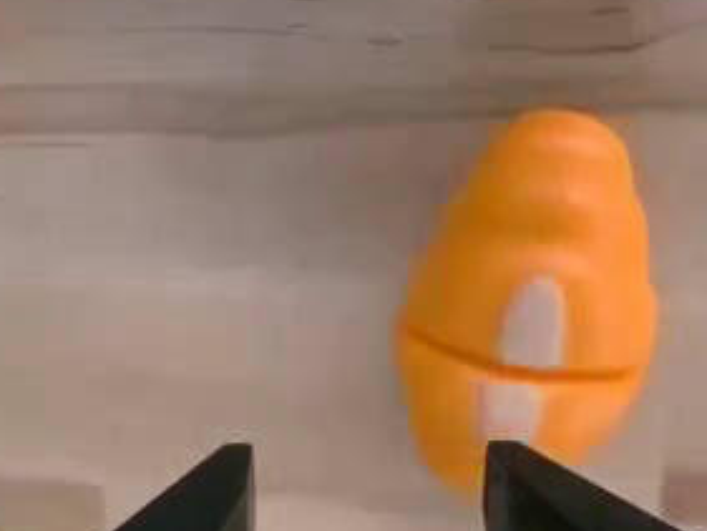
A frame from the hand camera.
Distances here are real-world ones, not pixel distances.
Between the spot at (x=278, y=484) and the spot at (x=129, y=328), the distance is 48 millimeters.
Between the spot at (x=665, y=152) and the spot at (x=363, y=494), the distance is 92 millimeters.
Between the spot at (x=313, y=335) and the spot at (x=129, y=376), the distance is 45 millimeters.
Relative to the camera, the spot at (x=363, y=494) sits at a depth of 178 millimeters.
The distance between the lens and the spot at (x=129, y=376) is 181 millimeters.
The difference in camera distance, the spot at (x=129, y=328) minus the spot at (x=665, y=152), is 30 millimeters.
The range from the camera to the spot at (x=315, y=217) is 163 millimeters.
